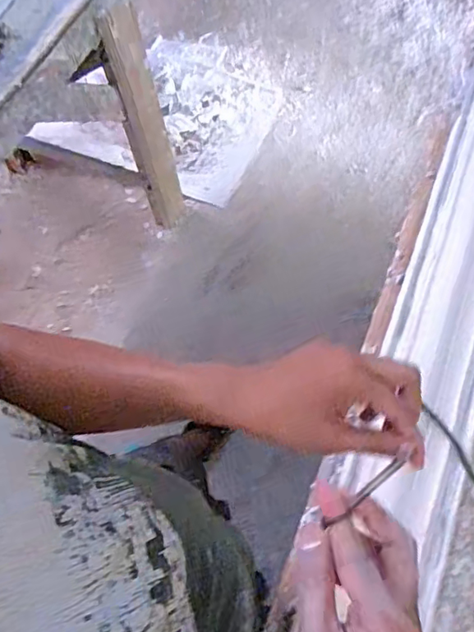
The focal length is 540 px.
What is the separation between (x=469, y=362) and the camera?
66.3 centimetres

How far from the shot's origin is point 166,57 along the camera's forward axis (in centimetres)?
217.0

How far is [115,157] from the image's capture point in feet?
6.52

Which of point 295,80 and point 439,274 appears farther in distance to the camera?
point 295,80

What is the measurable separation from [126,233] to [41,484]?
1624mm

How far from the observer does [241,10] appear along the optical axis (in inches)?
87.82

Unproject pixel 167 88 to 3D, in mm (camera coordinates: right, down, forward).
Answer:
(-263, -862, 2053)

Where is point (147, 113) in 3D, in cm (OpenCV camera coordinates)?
(-22.7, -51.6, 138.8)

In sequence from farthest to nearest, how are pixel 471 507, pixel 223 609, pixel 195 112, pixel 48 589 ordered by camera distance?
pixel 195 112
pixel 471 507
pixel 223 609
pixel 48 589

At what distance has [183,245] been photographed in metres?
1.80

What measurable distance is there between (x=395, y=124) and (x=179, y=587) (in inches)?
74.58

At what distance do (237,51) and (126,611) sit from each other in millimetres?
2184

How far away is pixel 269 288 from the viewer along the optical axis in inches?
64.51

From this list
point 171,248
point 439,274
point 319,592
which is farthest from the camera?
point 171,248

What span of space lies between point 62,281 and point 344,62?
53.10 inches

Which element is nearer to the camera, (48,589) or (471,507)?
(48,589)

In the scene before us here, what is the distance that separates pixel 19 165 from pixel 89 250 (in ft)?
1.25

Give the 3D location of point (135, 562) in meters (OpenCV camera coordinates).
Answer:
(-0.063, 0.154, 0.342)

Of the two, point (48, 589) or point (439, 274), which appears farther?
point (439, 274)

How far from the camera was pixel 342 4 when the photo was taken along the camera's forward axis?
2232 millimetres

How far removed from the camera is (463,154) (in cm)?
77.8

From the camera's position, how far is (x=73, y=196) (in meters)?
1.90

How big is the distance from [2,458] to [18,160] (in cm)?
180.5
